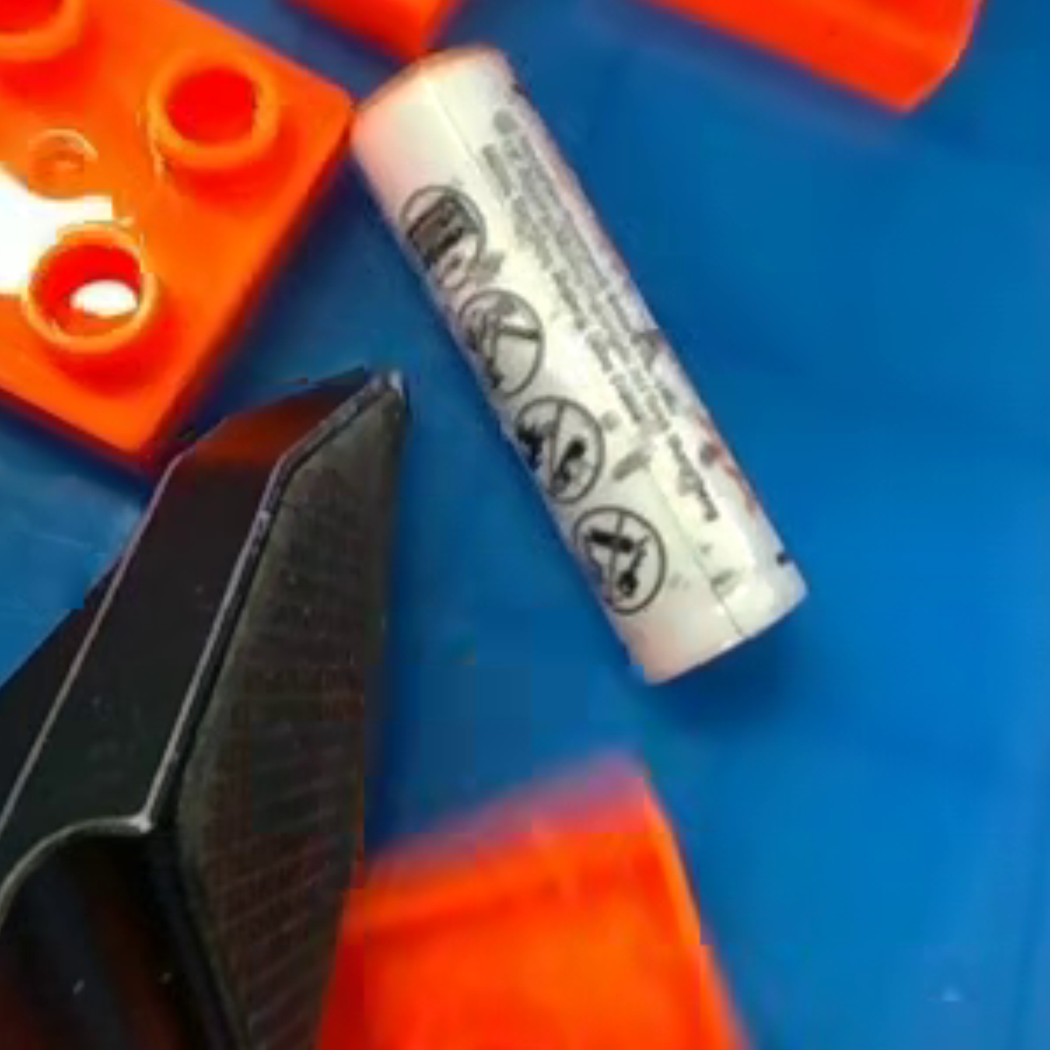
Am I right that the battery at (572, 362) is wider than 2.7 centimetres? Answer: Nope
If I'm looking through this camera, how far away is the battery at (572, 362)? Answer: 10.5 centimetres
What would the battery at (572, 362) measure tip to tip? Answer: 5.0 centimetres
